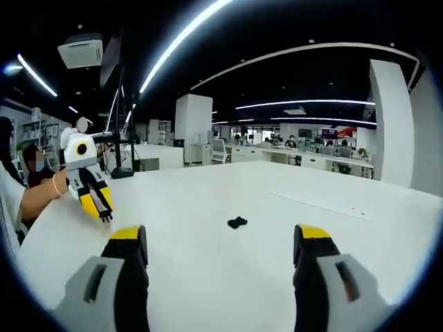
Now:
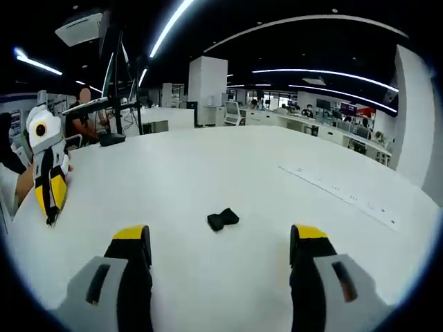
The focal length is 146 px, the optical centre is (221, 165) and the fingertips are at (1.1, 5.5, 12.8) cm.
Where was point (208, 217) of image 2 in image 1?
[228, 221]
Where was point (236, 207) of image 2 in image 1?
[243, 216]
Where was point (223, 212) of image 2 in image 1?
[236, 219]
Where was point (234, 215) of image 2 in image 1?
[243, 220]
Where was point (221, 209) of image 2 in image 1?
[235, 217]
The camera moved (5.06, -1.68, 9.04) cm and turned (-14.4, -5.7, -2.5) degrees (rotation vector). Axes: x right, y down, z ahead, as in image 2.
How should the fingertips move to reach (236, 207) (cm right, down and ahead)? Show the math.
Match in image 1: (243, 216)
Lens distortion: too large to triangulate
Depth ≈ 16.8 cm
Right of the camera ≈ 1.8 cm
Down from the camera ≈ 5.1 cm
From the fingertips = (right, down, depth) − fingertips = (1.8, 5.1, 16.8) − (1.1, 5.5, 12.8) = (0.7, -0.4, 4.0) cm
If I closed now, would that point be between the fingertips? no
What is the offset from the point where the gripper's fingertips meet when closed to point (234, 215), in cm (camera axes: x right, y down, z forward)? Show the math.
Match in image 1: (243, 220)
Lens distortion: too large to triangulate
Depth ≈ 14.6 cm
Right of the camera ≈ 1.5 cm
Down from the camera ≈ 5.3 cm
From the fingertips = (right, down, depth) − fingertips = (1.5, 5.3, 14.6) − (1.1, 5.5, 12.8) = (0.4, -0.2, 1.8) cm
If I closed now, would that point be between the fingertips? no
